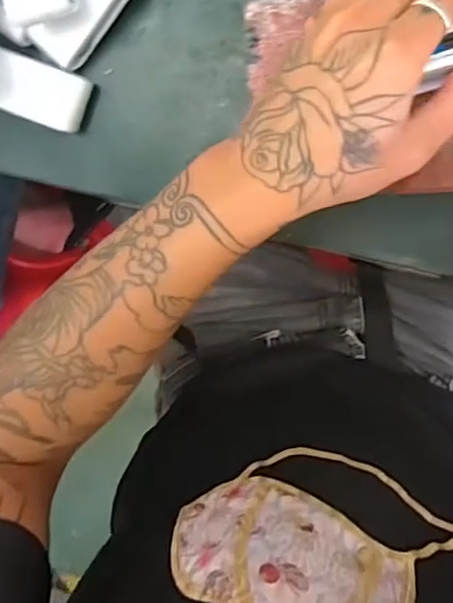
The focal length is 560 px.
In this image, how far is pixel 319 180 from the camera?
0.851ft

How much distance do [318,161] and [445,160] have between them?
5.08 inches

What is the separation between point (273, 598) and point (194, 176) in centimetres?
19.2

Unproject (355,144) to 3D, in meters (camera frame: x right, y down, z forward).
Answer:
(0.059, -0.072, 0.245)

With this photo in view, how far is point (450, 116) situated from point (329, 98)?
6.9 cm

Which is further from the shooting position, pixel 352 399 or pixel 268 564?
pixel 352 399

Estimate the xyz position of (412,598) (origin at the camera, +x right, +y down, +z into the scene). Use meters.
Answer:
(0.087, 0.133, 0.288)

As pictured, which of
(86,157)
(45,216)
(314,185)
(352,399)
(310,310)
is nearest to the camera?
(314,185)

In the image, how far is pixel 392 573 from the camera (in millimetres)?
300

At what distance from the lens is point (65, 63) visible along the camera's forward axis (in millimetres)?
381

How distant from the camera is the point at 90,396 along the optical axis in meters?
0.323

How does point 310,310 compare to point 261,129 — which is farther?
point 310,310

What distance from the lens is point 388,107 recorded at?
9.22 inches

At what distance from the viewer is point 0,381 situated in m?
0.326

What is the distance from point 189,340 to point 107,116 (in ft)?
0.818

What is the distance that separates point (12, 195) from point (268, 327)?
0.364 metres

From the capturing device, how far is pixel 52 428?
33.0 centimetres

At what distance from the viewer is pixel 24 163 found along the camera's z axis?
0.421 meters

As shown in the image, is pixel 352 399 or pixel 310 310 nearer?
pixel 352 399

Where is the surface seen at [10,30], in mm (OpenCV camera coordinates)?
(-151, -190, 376)

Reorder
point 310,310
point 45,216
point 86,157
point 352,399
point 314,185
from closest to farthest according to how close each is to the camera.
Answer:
point 314,185 < point 86,157 < point 352,399 < point 310,310 < point 45,216

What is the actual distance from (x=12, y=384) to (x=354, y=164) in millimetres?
214

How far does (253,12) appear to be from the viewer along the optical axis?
1.067 ft
